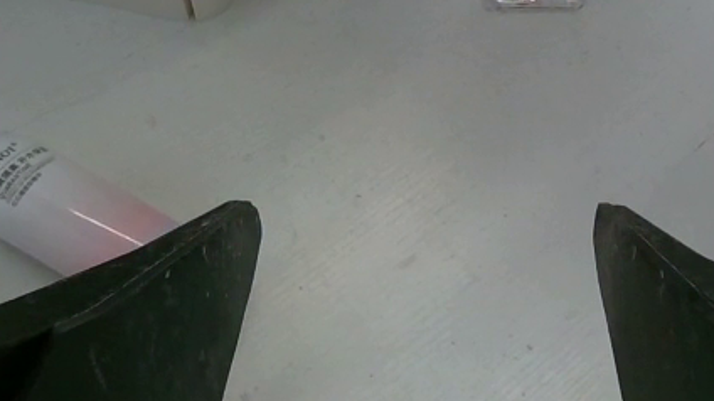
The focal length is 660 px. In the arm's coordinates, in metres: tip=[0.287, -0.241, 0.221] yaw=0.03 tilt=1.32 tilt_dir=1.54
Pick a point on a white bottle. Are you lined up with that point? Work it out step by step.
White bottle: at (39, 201)
Going straight down, the gripper lands at: (348, 341)
Gap right in the image ≈ -0.141 m
Gap up in the image ≈ 0.047 m
Image right, in the arm's axes = (cos(yaw), sin(yaw)) = (cos(0.03), sin(0.03)) = (1.000, 0.030)
Image up, in the arm's axes = (-sin(yaw), cos(yaw)) = (-0.030, 1.000)
Move = gap right × image right + gap up × image up = -0.141 × (1.000, 0.030) + 0.047 × (-0.030, 1.000) = (-0.142, 0.043) m
New position = tip + move = (0.287, -0.241) + (-0.142, 0.043) = (0.145, -0.198) m
Length of the move = √((-0.142)² + 0.043²) = 0.148 m
Lined up (within 0.02 m)? 0.148 ≥ 0.02, so no
